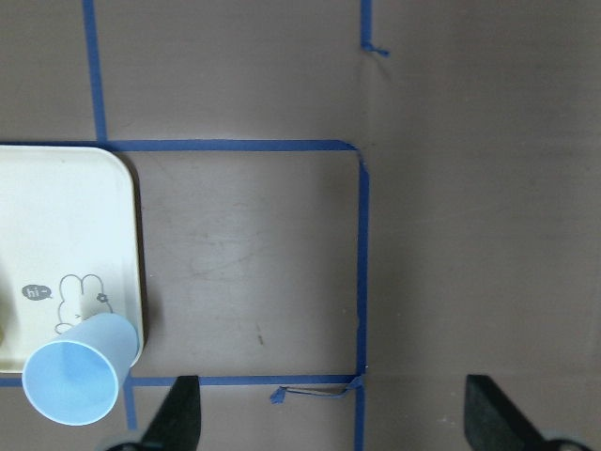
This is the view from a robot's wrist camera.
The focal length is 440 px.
(1) Looking down the gripper's axis, how far ahead of the tips is the cup?
Options: 0.232 metres | 0.357 metres | 0.548 metres
Solution: 0.232 metres
(2) Where does the cup sit laterally compared with the fingertips?
Options: right 0.228 metres | left 0.228 metres
Solution: left 0.228 metres
